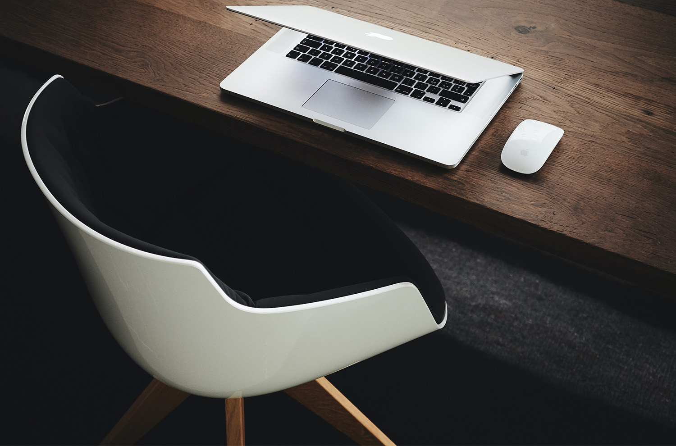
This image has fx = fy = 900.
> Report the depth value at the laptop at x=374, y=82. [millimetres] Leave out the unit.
1295
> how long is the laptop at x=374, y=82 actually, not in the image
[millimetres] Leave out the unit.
349
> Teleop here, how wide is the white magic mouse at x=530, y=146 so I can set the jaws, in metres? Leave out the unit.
0.06
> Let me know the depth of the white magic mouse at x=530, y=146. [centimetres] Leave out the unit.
117
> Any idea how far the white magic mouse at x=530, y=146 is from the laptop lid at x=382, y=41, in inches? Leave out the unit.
10
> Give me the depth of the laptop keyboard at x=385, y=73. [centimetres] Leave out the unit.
131
